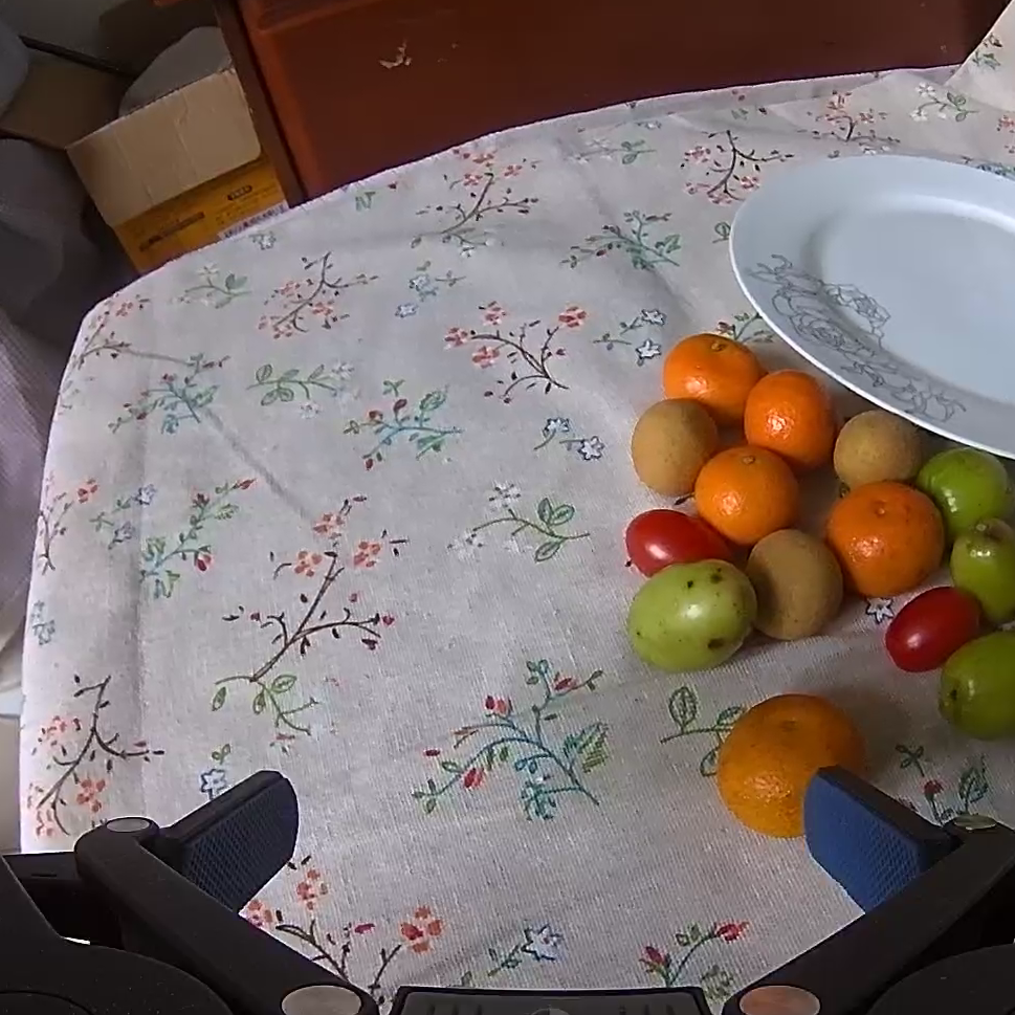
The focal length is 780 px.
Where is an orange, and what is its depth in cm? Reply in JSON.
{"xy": [780, 742], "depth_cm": 16.8}
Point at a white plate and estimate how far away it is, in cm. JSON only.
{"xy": [967, 302], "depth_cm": 26.3}
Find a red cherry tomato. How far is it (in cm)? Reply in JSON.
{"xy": [944, 618], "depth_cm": 18.8}
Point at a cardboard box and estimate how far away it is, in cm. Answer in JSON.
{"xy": [175, 174], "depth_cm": 41.4}
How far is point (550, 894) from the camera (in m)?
0.181
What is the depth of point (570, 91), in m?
0.342
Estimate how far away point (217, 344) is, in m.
0.314
